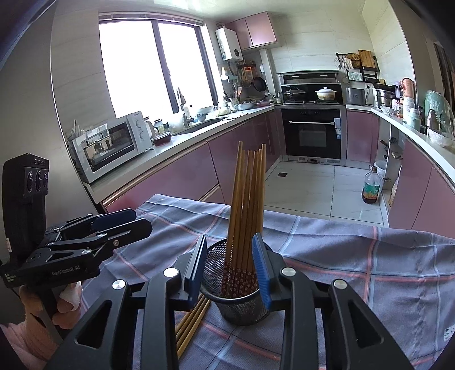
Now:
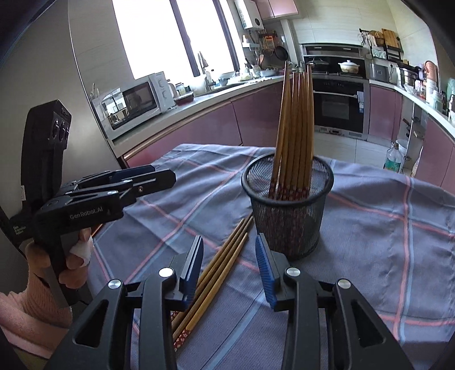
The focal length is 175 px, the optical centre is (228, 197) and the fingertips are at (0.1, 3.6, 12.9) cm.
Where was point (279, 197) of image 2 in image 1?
[231, 278]
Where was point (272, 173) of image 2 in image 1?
[225, 258]
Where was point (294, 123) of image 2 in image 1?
[246, 203]
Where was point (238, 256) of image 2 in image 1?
[202, 319]
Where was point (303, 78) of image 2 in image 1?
[257, 152]
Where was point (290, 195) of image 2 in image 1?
[241, 277]
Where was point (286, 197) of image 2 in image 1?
[237, 279]
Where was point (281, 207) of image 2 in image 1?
[228, 302]
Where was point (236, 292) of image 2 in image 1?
[201, 349]
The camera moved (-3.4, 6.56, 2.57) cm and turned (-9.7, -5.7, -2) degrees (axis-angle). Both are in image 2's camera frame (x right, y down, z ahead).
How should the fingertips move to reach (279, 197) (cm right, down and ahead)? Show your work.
Match in image 1: (231, 278)
Lens distortion: too large to triangulate
Estimated depth: about 18.6 cm
Right of the camera: about 5.6 cm
Down from the camera: about 0.0 cm
From the fingertips = (right, down, depth) - fingertips = (5.6, 0.0, 18.6) - (0.1, 3.6, 12.9) = (5.5, -3.6, 5.7) cm
Would closing now pinch that exact spot? no
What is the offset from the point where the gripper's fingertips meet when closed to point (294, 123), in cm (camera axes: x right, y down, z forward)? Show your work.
Match in image 1: (246, 203)
Lens distortion: too large to triangulate
Estimated depth: about 16.9 cm
Right of the camera: about 7.2 cm
Down from the camera: about -8.0 cm
From the fingertips = (right, down, depth) - fingertips = (7.2, -8.0, 16.9) - (0.1, 3.6, 12.9) = (7.1, -11.6, 4.0) cm
Would closing now pinch that exact spot? no
